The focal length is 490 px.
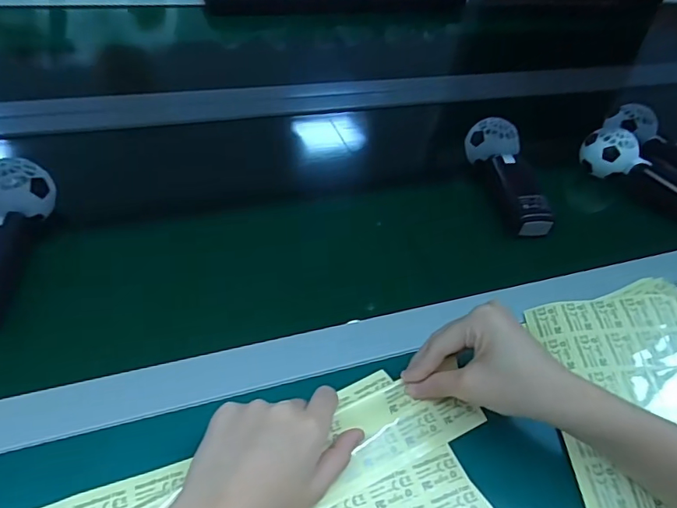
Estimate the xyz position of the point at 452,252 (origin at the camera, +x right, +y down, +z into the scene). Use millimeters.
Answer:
(149, -3, 647)

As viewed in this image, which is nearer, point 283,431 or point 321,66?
point 283,431

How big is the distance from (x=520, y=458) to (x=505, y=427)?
2.4 cm

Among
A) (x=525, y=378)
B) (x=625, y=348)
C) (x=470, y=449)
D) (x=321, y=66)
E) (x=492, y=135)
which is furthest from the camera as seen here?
(x=321, y=66)

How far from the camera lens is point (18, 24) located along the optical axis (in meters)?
1.002

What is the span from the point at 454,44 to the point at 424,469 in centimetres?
106.7

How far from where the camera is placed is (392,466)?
331 millimetres

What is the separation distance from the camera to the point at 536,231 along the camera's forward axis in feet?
1.702

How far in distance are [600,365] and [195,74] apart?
108.1cm

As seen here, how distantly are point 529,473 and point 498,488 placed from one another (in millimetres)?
29

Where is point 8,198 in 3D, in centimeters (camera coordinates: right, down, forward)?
(-28.8, -4.9, 43.1)

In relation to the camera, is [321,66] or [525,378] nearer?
[525,378]

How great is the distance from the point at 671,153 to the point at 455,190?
285mm

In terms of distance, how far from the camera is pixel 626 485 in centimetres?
32.4

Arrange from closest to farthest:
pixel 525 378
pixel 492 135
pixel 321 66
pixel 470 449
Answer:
pixel 525 378 < pixel 470 449 < pixel 492 135 < pixel 321 66

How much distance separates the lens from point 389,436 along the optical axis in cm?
34.2

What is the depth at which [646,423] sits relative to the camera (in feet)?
0.994

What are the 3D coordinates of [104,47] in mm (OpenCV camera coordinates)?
(-590, -519, 1244)

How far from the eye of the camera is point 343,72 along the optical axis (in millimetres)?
1174

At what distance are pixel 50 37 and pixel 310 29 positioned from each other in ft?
1.731

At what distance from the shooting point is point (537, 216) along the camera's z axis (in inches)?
20.21

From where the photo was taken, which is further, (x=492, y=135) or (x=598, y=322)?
(x=492, y=135)

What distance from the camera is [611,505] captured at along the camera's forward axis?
0.318 meters
